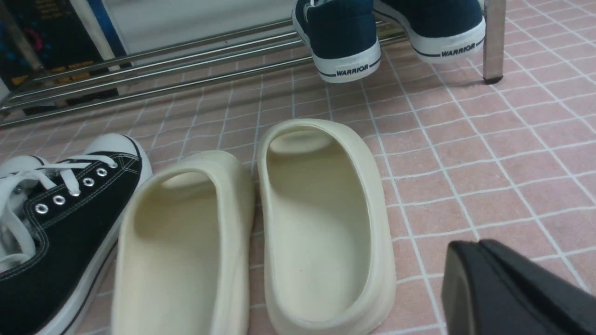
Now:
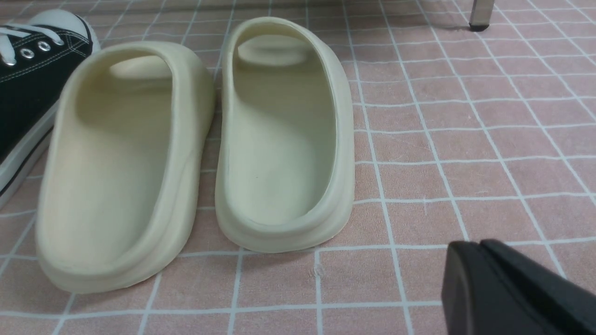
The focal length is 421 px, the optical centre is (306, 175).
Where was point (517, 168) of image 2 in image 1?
[553, 224]
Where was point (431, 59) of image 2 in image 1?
[451, 121]
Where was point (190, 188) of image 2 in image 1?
[242, 290]
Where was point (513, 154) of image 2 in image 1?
[547, 209]
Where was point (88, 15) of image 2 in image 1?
[133, 127]
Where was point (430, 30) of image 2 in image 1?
[446, 90]
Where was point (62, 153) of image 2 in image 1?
[128, 273]
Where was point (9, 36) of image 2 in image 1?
[72, 169]
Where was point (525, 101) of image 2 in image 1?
[551, 151]
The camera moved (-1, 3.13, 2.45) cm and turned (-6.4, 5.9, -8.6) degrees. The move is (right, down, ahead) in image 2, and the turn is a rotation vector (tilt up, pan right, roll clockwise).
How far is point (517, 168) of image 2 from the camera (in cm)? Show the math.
Match in image 1: (553, 224)
Lens distortion: small
Without the rotation = (553, 224) rotated by (6.4, -5.9, 8.6) degrees = (490, 207)
Shift in y = 207 - 168 = 39 px
Pixels from centre = 207 - 175 = 32 px
Depth = (focal length · move down - pixels from centre · move ahead) / shift = (421 · 3.13 - 32 · 2.45) / 39 = (1317.73 - 78.4) / 39 = 1239.33 / 39 = 31.8 cm
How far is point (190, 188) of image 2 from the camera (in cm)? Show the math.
Match in image 1: (242, 290)
Lens distortion: small
Without the rotation = (242, 290) rotated by (6.4, -5.9, 8.6) degrees = (186, 229)
Shift in y = 229 - 188 = 41 px
Pixels from centre = 229 - 175 = 54 px
Depth = (focal length · move down - pixels from centre · move ahead) / shift = (421 · 3.13 - 54 · 2.45) / 41 = (1317.73 - 132.3) / 41 = 1185.43 / 41 = 28.9 cm
